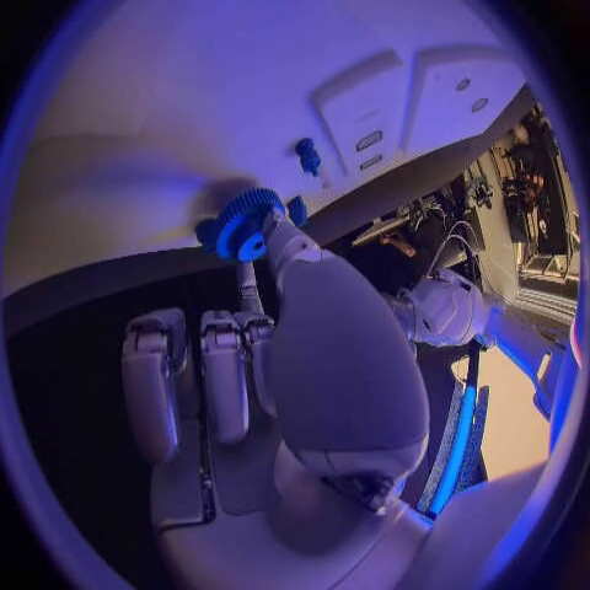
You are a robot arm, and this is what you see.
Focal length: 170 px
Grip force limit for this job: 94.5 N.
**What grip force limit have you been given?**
94.5 N

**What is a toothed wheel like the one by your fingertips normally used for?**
Transmitting rotation between parts

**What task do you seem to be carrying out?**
Handling a blue gear

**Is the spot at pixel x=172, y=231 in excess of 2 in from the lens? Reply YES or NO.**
YES

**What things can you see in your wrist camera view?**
Robot fingers, blue gear, small blue part, pale work surface, blue light strip, cables

